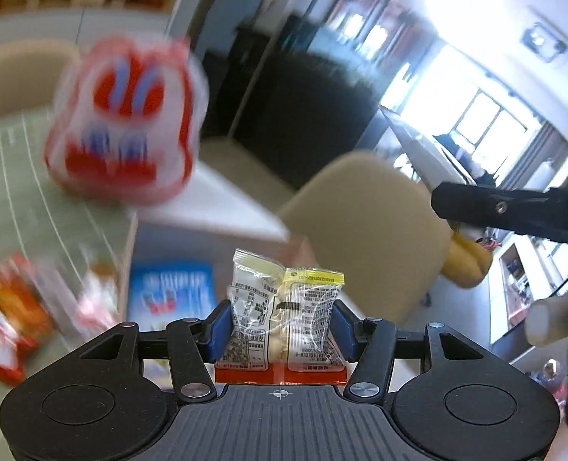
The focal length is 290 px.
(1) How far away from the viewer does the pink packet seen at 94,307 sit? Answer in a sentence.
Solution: It's 22 centimetres away.
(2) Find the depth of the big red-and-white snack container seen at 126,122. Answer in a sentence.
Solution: Its depth is about 27 centimetres.
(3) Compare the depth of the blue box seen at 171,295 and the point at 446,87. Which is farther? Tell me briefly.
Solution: The point at 446,87, by depth.
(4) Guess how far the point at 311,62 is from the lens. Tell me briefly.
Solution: Maybe 180 centimetres.
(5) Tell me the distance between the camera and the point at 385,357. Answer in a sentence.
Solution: It's roughly 7 centimetres from the lens.
